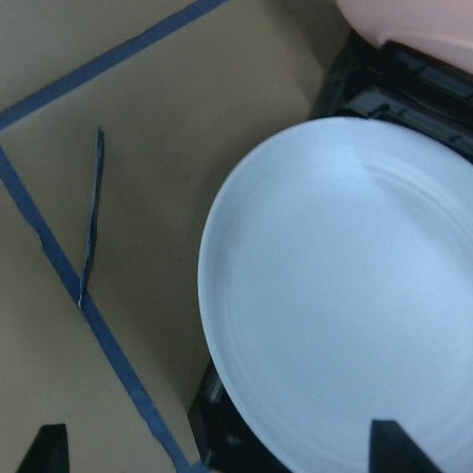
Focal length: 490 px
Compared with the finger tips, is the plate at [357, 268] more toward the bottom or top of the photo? top
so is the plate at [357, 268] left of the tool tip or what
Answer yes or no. no
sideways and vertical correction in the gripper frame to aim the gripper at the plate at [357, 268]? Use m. 0.092 right / 0.037 up
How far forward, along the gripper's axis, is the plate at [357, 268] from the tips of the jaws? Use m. 0.130
